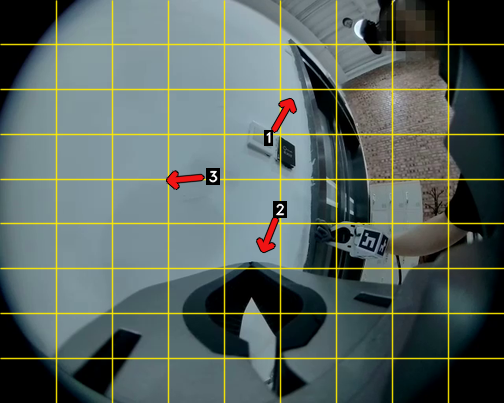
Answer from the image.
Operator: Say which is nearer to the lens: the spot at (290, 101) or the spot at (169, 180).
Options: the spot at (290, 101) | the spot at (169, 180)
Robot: the spot at (169, 180)
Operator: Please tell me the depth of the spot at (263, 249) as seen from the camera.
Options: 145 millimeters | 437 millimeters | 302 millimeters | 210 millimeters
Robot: 302 millimeters
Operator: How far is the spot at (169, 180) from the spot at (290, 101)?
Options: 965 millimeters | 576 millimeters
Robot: 576 millimeters
